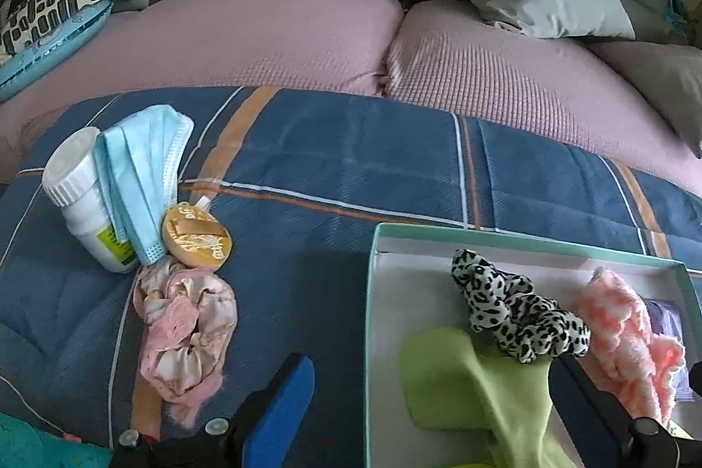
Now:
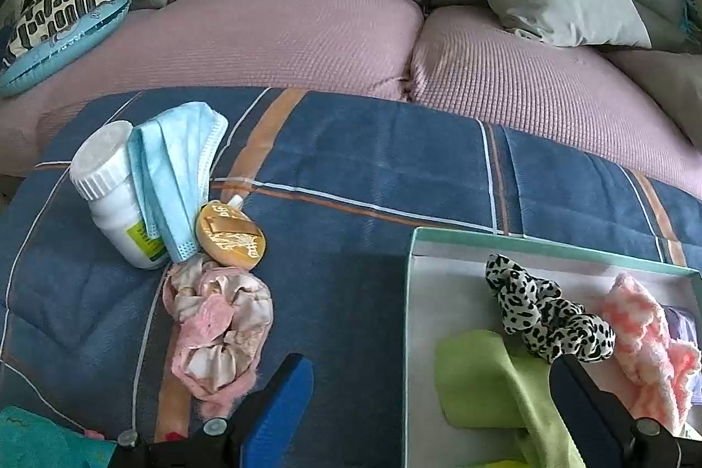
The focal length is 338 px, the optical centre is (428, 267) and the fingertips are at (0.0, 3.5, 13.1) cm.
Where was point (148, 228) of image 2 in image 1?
[117, 232]
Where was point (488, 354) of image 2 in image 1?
[454, 353]
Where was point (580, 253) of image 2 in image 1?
[557, 246]
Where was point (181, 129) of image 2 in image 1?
[144, 133]
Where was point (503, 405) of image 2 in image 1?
[469, 406]
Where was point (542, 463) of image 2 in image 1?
[510, 467]
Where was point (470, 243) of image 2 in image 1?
[437, 239]
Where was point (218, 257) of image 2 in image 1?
[184, 259]
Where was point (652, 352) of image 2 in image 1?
[631, 348]
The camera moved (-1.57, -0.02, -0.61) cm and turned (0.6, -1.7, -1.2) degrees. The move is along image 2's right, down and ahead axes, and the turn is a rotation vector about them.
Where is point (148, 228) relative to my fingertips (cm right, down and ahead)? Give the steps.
Same point in image 1: (117, 232)
Lens distortion: too large to triangulate
Estimated depth ≈ 14.9 cm
Right of the camera ≈ -16.8 cm
Down from the camera ≈ -2.4 cm
From the fingertips = (right, down, depth) − fingertips = (-16.8, -2.4, 14.9) − (0.0, 3.5, 13.1) = (-16.8, -5.9, 1.8) cm
Would the fingertips close on that exact spot? no
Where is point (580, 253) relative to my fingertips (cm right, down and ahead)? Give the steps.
Same point in image 1: (557, 246)
Lens distortion: too large to triangulate
Estimated depth ≈ 23.4 cm
Right of the camera ≈ 11.4 cm
Down from the camera ≈ -1.1 cm
From the fingertips = (right, down, depth) − fingertips = (11.4, -1.1, 23.4) − (0.0, 3.5, 13.1) = (11.4, -4.6, 10.3) cm
Would the fingertips close on that exact spot? no
